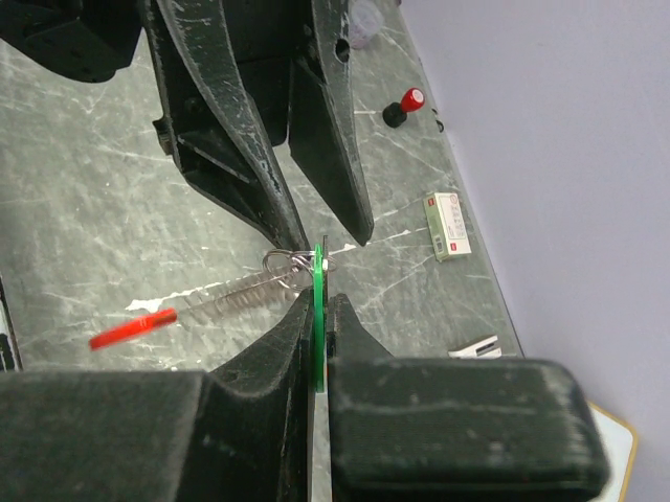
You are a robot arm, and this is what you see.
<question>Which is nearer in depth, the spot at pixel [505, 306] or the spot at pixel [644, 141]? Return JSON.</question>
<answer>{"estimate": "spot at pixel [644, 141]"}</answer>
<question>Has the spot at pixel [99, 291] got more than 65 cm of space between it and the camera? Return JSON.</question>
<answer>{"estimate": false}</answer>
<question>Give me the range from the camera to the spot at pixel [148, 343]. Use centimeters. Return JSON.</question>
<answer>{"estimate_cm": 46.8}</answer>
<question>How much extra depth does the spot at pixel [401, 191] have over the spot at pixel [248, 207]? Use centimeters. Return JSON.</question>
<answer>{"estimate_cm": 52.4}</answer>
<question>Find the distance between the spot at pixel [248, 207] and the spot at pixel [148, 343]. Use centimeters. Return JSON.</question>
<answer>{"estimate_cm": 35.4}</answer>
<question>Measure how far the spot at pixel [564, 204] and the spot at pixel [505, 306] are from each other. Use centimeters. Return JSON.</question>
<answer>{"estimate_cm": 22.4}</answer>
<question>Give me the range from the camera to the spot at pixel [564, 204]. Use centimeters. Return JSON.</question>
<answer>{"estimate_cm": 66.7}</answer>
